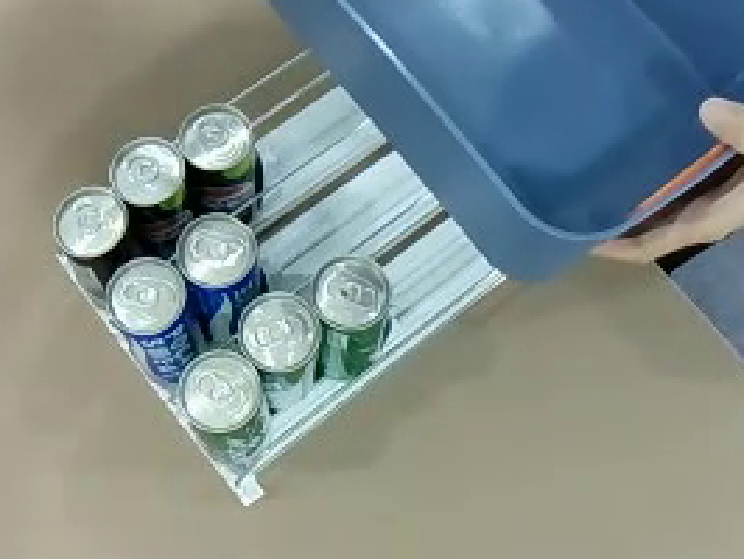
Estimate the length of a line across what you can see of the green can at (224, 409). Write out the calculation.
Actual size ~ 4.8 cm
Endpoints: (191, 426), (261, 391)
Size in pixels = sqrt((261 - 191)**2 + (426 - 391)**2) = 78 px
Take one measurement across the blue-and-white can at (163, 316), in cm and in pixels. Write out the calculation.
Actual size ~ 4.5 cm
Endpoints: (125, 339), (185, 303)
Size in pixels = sqrt((185 - 125)**2 + (339 - 303)**2) = 70 px
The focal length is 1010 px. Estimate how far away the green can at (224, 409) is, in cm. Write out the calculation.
Depth = focal length * actual size / size in pixels = 1010 * 4.8 / 78 = 62.2 cm
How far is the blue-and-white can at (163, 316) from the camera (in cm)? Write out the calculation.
Depth = focal length * actual size / size in pixels = 1010 * 4.5 / 70 = 64.9 cm
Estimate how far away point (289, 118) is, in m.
0.818
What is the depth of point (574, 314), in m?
0.791
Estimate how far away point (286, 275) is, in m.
0.777
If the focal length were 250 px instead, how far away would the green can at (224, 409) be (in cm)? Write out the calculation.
Depth = focal length * actual size / size in pixels = 250 * 4.8 / 78 = 15.4 cm
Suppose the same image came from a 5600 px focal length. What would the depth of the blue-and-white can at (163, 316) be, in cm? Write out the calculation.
Depth = focal length * actual size / size in pixels = 5600 * 4.5 / 70 = 360.0 cm
